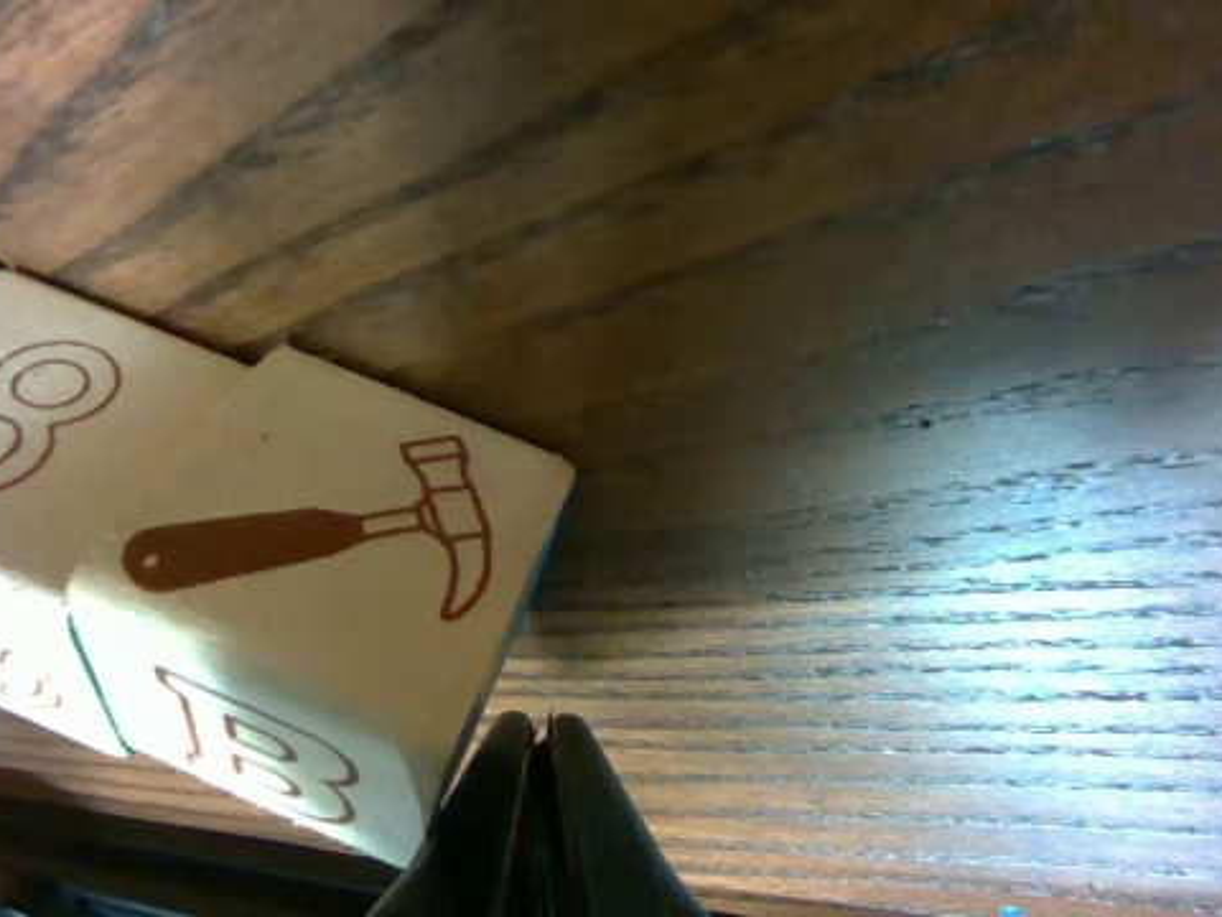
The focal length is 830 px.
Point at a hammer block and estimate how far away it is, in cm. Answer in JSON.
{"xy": [327, 551], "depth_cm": 6.7}
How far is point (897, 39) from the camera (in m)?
0.05
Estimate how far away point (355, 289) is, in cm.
7.1
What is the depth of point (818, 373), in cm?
6.3
